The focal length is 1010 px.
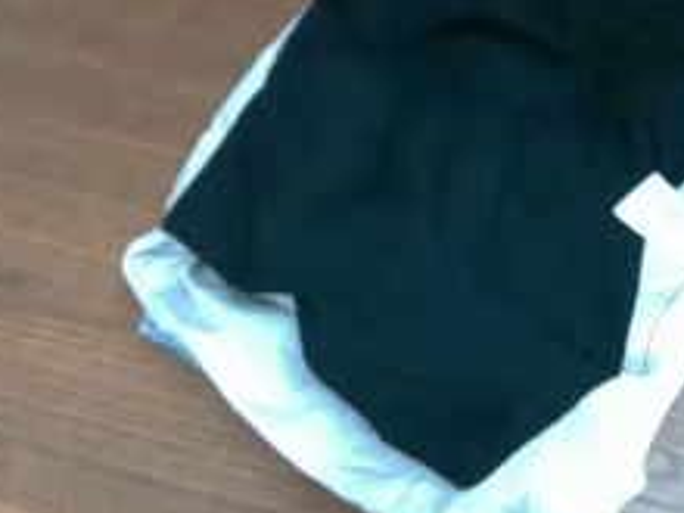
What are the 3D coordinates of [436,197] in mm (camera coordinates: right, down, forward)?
(44, -26, 454)

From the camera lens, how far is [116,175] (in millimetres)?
614

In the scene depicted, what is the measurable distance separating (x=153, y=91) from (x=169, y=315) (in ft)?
0.60

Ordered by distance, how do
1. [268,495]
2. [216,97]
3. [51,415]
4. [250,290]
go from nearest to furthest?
[250,290]
[268,495]
[51,415]
[216,97]

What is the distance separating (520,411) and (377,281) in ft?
0.28

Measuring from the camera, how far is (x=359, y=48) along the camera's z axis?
0.50 m

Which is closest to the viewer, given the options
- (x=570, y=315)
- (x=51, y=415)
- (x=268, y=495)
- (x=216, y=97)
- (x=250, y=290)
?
(x=570, y=315)

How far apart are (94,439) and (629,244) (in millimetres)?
298

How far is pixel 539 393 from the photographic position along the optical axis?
42.3cm

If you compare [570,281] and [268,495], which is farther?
[268,495]

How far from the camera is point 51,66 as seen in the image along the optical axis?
652mm

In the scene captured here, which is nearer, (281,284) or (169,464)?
(281,284)

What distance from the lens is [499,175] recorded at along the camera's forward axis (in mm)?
455

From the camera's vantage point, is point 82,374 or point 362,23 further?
point 82,374

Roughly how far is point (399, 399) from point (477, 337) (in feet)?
0.14

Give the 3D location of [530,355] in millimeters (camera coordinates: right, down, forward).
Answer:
(81, 43, 425)

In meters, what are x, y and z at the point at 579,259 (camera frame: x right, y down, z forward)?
(0.107, 0.001, 0.442)

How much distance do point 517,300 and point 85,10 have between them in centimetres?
37.2

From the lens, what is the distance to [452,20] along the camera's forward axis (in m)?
0.48

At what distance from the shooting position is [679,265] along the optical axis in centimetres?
45.7

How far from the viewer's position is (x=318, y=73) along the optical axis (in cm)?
49.6

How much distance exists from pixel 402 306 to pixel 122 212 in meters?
0.23

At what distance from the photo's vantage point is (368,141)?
477 mm
